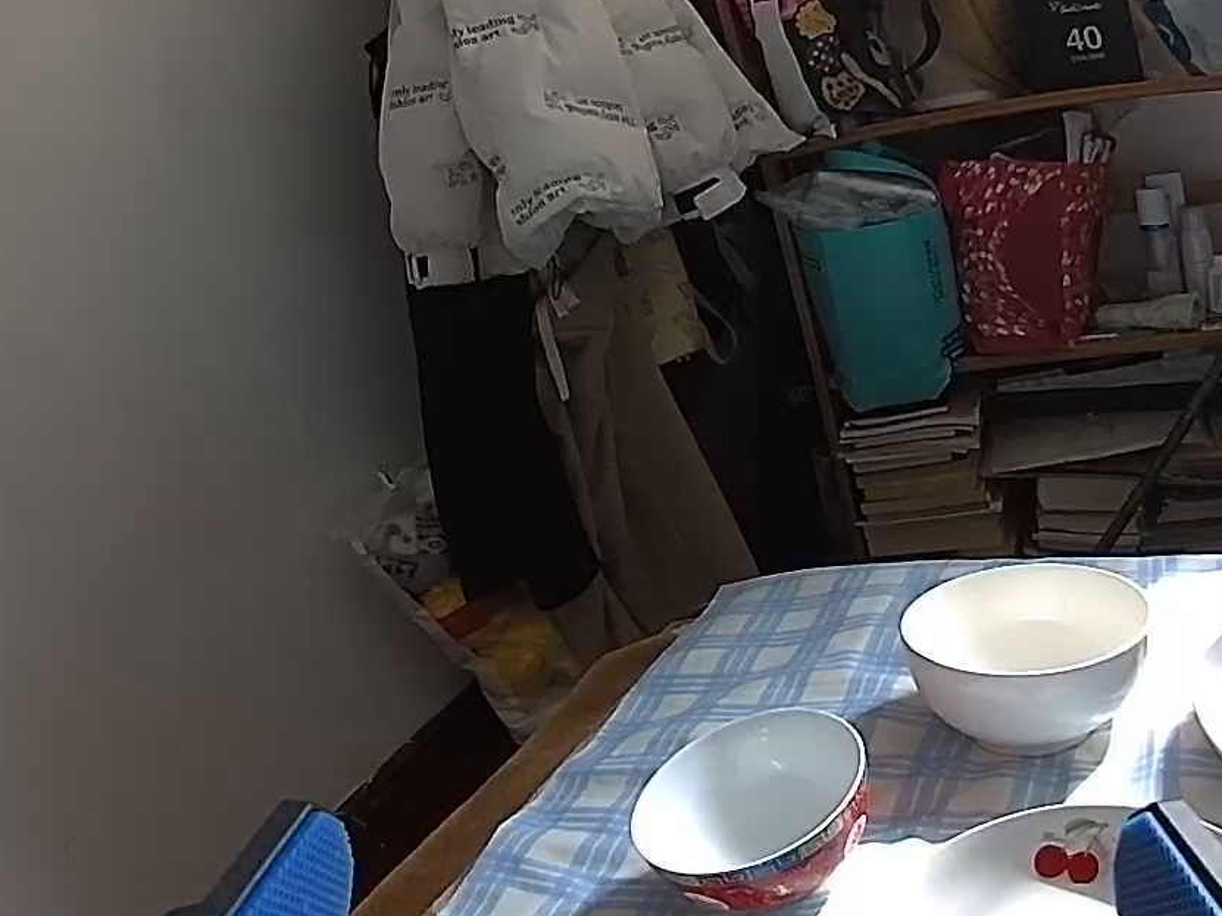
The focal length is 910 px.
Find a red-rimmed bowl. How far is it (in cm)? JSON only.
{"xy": [752, 809], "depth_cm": 44.2}
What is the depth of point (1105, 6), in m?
0.910
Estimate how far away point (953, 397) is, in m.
1.199
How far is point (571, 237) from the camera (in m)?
1.133
